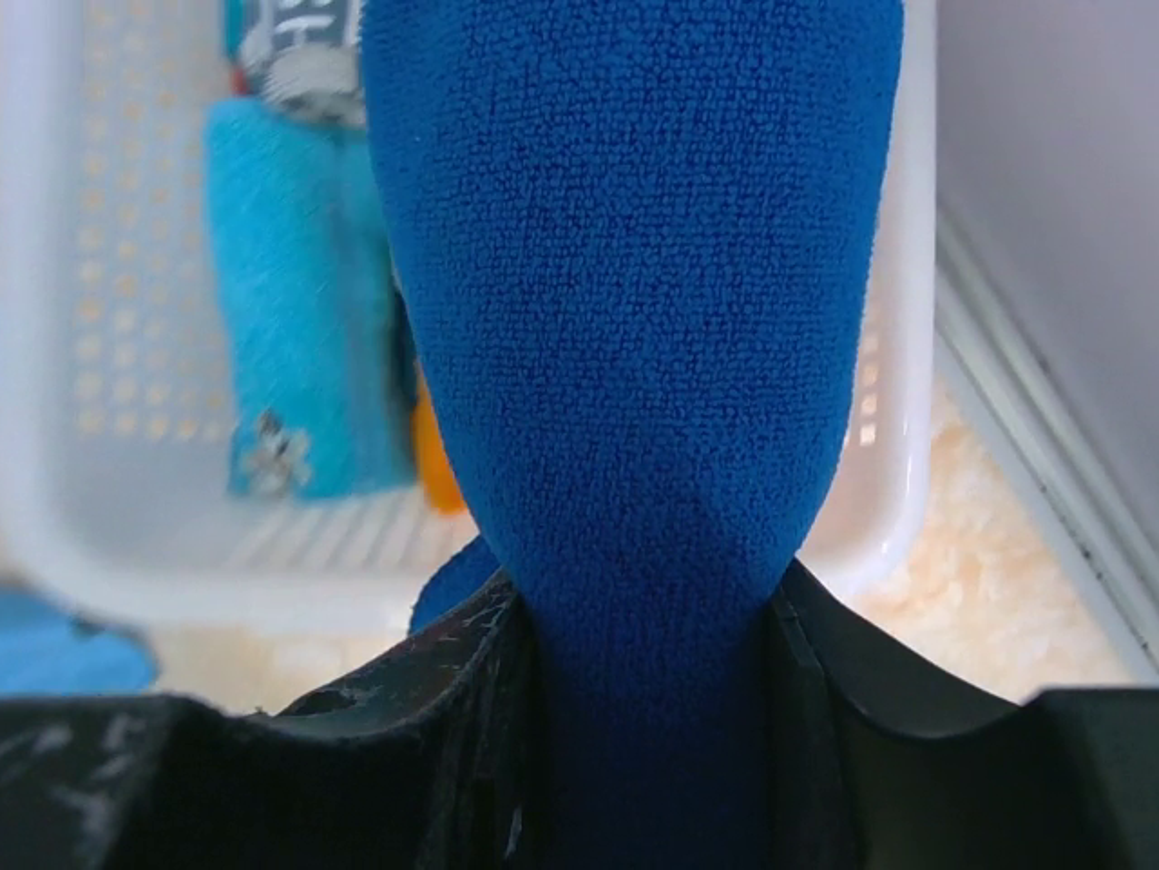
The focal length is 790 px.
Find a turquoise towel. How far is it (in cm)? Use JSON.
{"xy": [297, 234], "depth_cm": 24.4}
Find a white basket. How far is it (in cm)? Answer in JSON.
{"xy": [163, 553], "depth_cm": 21.3}
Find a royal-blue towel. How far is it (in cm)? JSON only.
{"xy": [629, 145], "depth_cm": 7.6}
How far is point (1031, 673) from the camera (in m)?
0.383
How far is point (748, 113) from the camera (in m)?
0.076
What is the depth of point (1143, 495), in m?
0.398
